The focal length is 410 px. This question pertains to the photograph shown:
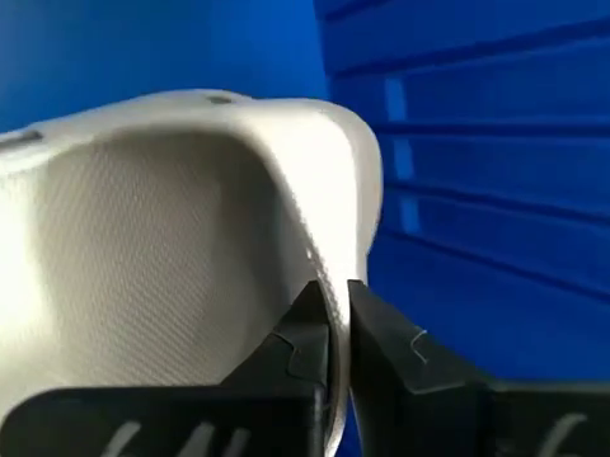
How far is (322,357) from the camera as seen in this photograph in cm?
6.7

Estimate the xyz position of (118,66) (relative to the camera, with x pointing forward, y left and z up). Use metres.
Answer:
(0.191, 0.087, 0.076)

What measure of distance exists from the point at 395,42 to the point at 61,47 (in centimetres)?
15.1

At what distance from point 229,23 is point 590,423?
9.02 inches

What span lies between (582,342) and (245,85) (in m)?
0.194

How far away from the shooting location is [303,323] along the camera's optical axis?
8.0 centimetres

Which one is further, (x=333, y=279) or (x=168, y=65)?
(x=168, y=65)

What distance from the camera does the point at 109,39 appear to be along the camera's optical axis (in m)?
0.188

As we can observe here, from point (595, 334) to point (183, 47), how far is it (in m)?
0.217

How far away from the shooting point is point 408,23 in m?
0.188

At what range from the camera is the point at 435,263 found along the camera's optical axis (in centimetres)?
19.8

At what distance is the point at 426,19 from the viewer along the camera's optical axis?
0.588 feet

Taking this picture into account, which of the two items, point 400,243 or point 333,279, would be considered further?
point 400,243

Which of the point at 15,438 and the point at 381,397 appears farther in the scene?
the point at 381,397

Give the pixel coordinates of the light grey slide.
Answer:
[323,259]

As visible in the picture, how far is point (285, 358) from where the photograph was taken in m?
0.066

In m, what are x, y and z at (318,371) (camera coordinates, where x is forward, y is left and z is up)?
(0.063, -0.002, -0.022)

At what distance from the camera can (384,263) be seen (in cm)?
22.0
